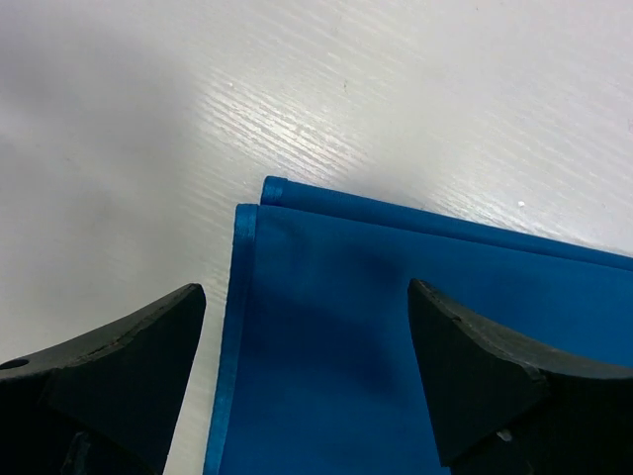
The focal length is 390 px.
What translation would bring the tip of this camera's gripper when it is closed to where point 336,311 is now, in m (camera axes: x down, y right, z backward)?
(0.012, 0.013, -0.022)

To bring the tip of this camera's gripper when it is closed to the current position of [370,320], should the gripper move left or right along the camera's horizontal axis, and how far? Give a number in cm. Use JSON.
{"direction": "right", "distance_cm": 2.8}

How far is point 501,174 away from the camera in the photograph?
16.9 centimetres

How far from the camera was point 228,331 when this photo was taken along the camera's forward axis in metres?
0.17

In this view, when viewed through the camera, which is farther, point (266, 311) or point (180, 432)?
point (180, 432)

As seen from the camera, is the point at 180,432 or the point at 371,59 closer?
the point at 371,59

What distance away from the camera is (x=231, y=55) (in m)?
0.17

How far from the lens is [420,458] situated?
181 millimetres

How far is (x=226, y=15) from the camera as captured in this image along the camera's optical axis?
168 mm

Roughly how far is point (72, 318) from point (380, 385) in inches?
5.98

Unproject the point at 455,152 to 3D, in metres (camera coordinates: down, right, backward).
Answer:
(-0.038, 0.059, -0.169)

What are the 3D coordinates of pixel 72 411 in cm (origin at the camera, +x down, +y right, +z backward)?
(3.1, -4.5, -7.1)

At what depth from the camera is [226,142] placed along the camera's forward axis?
0.17 metres

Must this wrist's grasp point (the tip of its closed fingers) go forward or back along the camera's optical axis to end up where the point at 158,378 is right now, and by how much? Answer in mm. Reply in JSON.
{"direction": "back", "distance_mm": 42}

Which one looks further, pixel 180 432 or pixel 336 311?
pixel 180 432

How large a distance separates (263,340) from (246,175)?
74mm

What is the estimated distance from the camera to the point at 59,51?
0.574 ft

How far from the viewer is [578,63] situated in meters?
0.16

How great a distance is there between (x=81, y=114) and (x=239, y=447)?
17.2cm

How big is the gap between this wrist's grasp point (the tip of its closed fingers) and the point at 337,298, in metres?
0.03

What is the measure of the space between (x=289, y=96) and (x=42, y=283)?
0.15 m

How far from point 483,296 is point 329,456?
103 millimetres

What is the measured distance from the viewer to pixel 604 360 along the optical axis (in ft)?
0.56

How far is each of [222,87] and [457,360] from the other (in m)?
0.14

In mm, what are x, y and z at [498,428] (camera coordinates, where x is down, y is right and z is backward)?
(37, 35, -75)
